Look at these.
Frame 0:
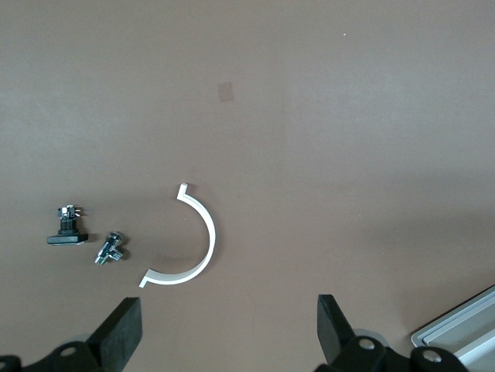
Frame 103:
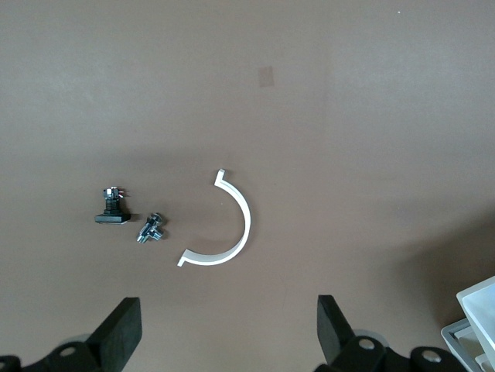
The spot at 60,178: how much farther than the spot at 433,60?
8.9 centimetres
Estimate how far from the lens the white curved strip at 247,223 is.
53.0 centimetres
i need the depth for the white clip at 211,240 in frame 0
52.0 centimetres
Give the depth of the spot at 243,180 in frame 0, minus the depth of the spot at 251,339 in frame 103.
-8.8 centimetres
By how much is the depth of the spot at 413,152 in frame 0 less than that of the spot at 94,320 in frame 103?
9.7 centimetres
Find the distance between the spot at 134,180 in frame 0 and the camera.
51.1 centimetres
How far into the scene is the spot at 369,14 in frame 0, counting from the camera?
48.5 centimetres
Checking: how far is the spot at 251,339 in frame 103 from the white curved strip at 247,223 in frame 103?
25.7 centimetres
